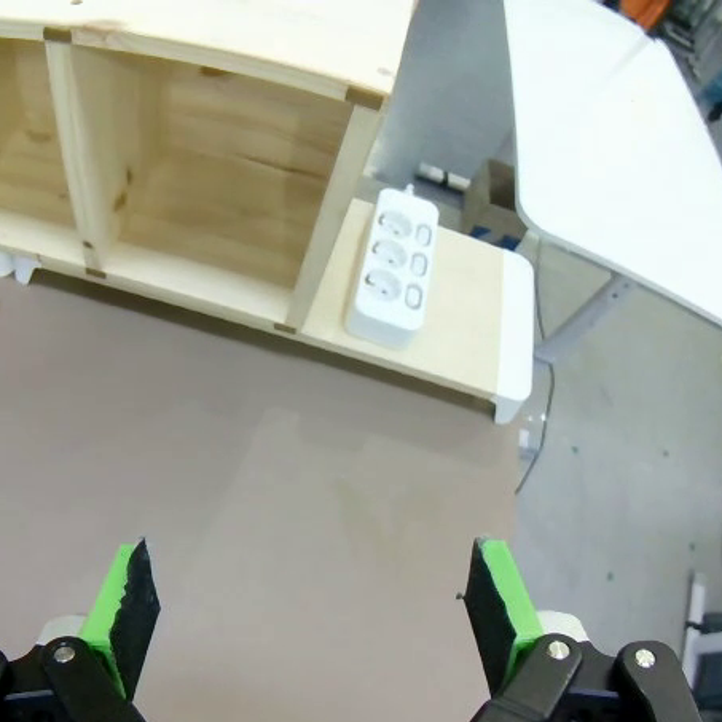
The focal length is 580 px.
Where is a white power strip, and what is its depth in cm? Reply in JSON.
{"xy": [389, 295], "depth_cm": 53.5}
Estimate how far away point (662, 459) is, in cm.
173.0
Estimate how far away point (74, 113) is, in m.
0.346
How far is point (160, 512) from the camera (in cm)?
50.9
